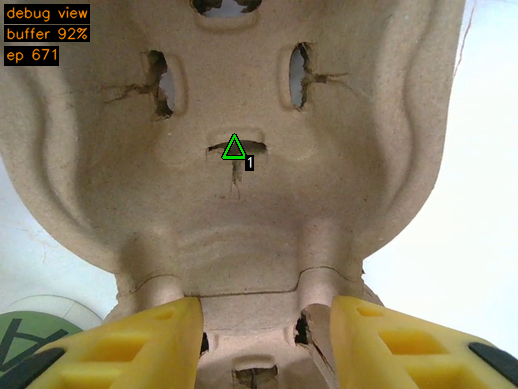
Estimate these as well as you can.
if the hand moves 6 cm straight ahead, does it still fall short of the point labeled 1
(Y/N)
N
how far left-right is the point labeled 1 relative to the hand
Measured left/right from the fingertips, the point labeled 1 sits 1.1 cm left.
